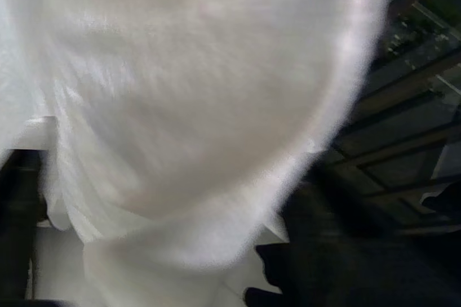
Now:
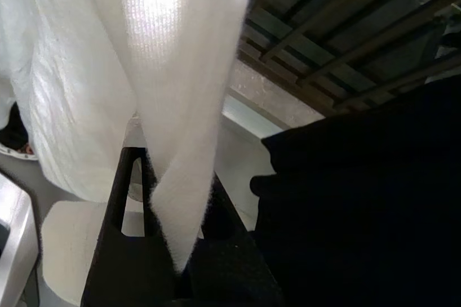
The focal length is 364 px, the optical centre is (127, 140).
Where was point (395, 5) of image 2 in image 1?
[398, 126]
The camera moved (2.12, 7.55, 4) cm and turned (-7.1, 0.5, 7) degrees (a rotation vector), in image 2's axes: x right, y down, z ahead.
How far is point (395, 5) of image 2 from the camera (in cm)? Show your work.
In image 1: (398, 126)
Lens distortion: too large to triangulate
Depth ≈ 71.0 cm
